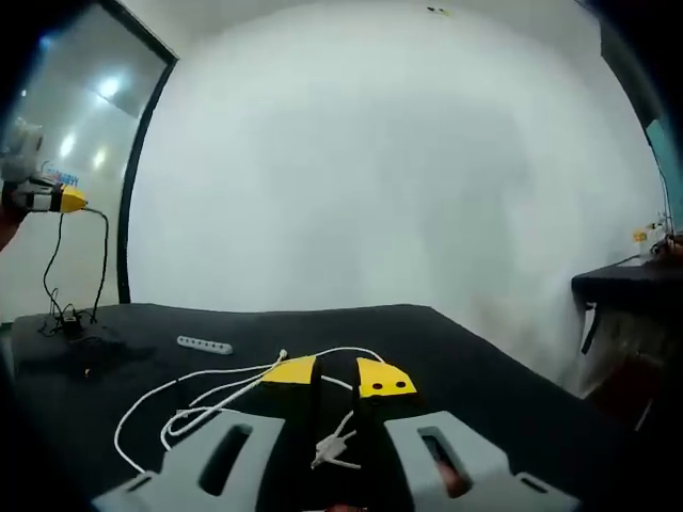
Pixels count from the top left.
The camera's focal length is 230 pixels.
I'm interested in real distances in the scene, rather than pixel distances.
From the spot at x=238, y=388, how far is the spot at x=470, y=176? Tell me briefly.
Best guess: 0.725 m.
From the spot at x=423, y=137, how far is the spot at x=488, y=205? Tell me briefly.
Best guess: 0.284 m.
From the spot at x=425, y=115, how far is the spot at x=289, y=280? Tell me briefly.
Best guess: 0.662 m.
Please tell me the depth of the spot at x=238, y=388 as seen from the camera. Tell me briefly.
0.187 m from the camera.
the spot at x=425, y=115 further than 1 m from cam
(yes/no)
No
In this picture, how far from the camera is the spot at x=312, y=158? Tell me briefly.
Maybe 0.622 m.
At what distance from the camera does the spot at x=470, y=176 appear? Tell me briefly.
That's 0.563 m.
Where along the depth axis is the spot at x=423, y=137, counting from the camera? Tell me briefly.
I'd estimate 0.583 m.
